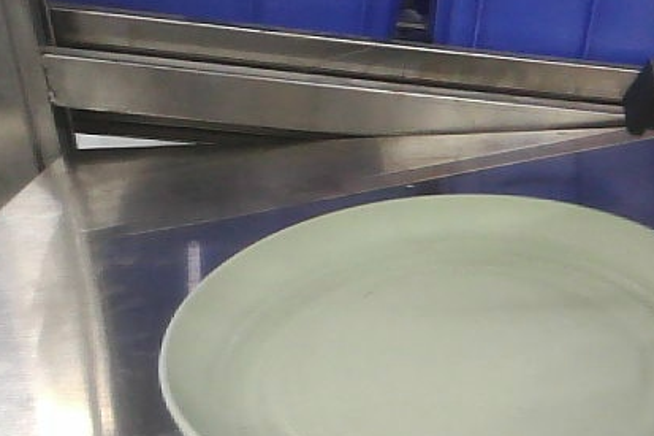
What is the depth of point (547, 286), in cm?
38.0
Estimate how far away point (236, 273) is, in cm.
35.2
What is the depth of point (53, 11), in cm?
60.4
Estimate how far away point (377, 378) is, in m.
0.312
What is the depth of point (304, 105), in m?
0.615
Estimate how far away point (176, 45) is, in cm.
63.1
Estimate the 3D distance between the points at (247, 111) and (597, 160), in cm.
32.9
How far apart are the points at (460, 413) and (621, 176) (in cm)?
49.5
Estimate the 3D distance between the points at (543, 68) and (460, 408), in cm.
43.6
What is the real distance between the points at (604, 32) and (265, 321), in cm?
46.7
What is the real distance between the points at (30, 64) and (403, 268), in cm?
36.5
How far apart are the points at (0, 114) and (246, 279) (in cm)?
34.8
